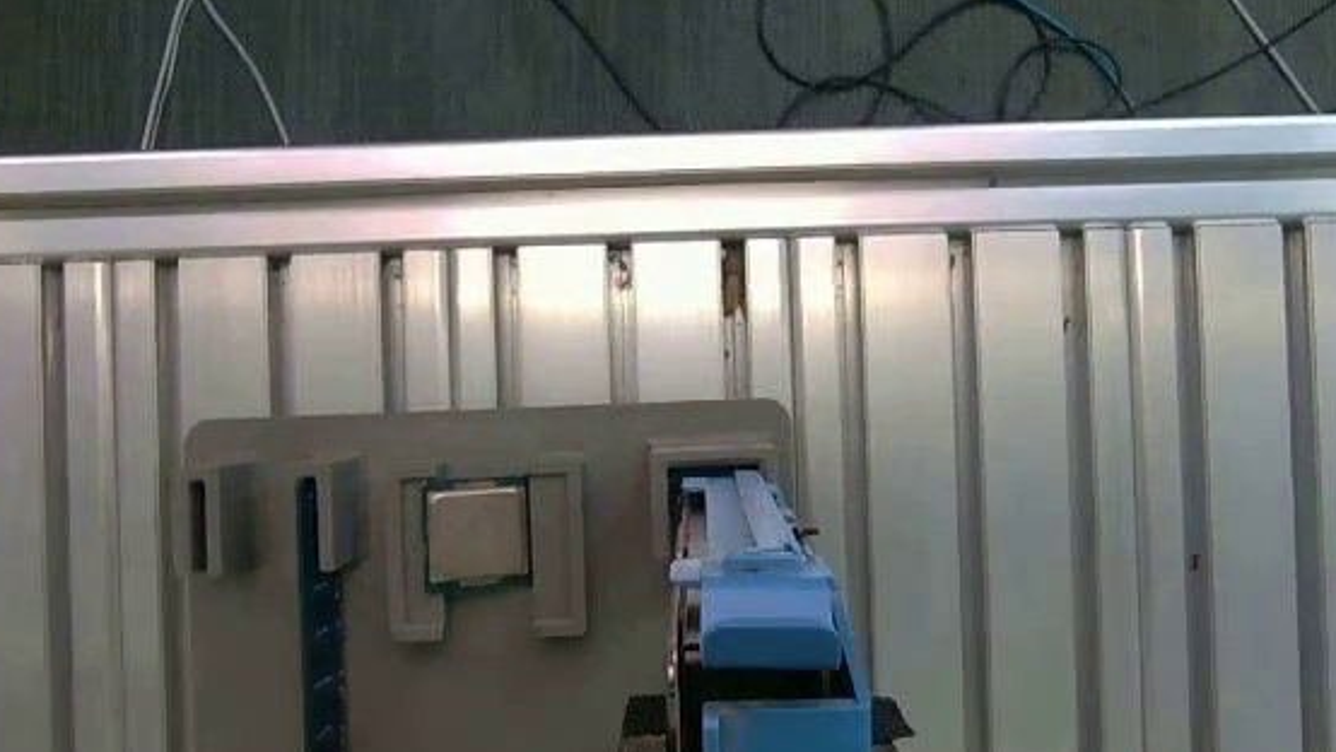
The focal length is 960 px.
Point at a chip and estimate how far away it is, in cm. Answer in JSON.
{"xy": [478, 533], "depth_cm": 31.6}
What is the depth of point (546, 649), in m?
0.323
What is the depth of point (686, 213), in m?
0.337
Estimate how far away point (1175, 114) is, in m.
1.189
